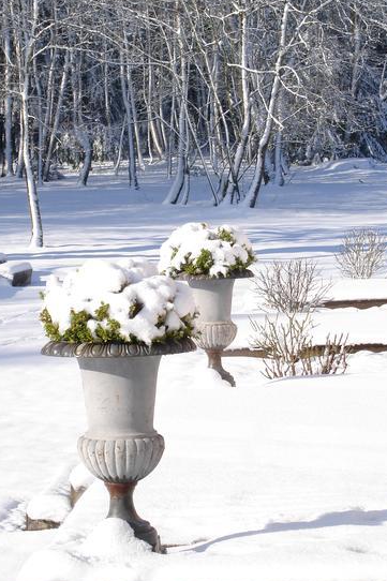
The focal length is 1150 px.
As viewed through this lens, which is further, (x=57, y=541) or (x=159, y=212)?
(x=159, y=212)

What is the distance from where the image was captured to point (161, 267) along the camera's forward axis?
903cm

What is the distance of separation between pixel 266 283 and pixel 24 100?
8237 millimetres

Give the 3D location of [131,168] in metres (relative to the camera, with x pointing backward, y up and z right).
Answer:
(-33.49, 3.56, -1.82)

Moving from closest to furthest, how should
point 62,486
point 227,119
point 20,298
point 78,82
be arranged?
point 62,486 < point 20,298 < point 227,119 < point 78,82

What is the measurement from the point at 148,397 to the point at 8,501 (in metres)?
1.91

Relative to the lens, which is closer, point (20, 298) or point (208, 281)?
point (208, 281)

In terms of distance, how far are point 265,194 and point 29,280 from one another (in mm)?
15084

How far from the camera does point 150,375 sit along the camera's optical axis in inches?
181

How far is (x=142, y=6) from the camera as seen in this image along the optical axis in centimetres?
2965

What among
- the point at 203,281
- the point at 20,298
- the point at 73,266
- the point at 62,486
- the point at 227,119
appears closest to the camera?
the point at 62,486

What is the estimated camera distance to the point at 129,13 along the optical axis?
27.5 m

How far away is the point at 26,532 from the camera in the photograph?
220 inches

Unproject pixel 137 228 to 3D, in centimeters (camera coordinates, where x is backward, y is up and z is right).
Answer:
(-2217, 119, -108)

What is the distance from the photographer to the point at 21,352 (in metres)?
10.7

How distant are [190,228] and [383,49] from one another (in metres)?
40.3

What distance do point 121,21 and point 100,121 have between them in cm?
1633

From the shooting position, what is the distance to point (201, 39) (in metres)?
25.6

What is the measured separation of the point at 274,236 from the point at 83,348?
16.2m

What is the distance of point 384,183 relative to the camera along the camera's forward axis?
33643mm

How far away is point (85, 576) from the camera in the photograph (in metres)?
4.03

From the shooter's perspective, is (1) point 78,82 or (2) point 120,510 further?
(1) point 78,82

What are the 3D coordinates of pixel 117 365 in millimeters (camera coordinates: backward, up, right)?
(-4490, -291, -297)
